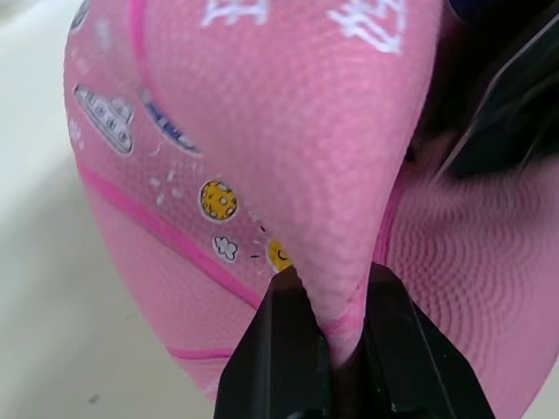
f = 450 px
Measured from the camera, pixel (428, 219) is 0.110 m away.
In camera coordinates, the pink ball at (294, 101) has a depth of 0.063 m.
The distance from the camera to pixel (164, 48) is 0.076 m.
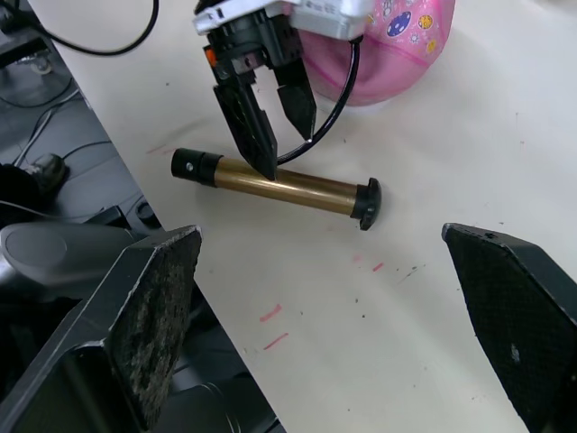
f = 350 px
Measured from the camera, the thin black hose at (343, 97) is 0.301 m away.
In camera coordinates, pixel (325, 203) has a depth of 0.307 m.
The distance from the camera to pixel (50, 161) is 1.137 m.
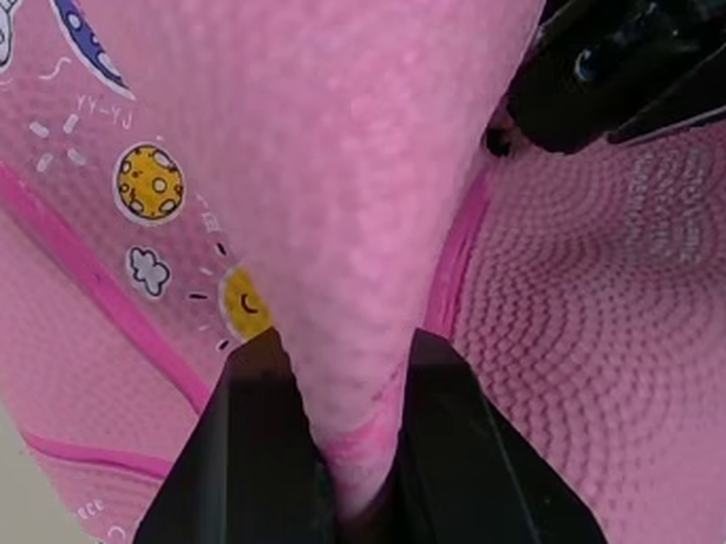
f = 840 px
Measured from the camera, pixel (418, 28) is 0.061 m away.
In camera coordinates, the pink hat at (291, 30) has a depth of 0.060 m.
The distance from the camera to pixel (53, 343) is 0.132 m.
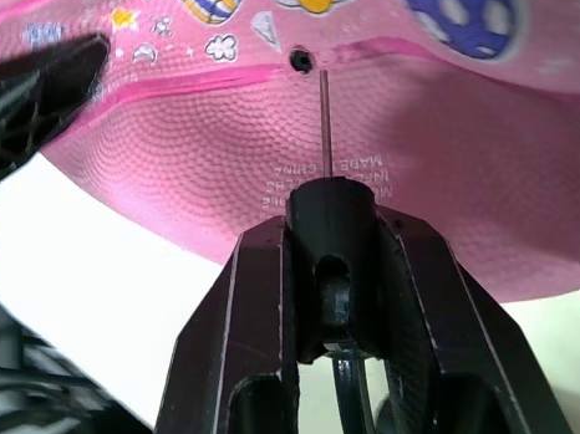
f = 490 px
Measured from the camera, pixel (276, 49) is 0.117 m away.
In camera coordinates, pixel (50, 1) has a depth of 0.104 m.
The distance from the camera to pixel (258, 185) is 0.128 m.
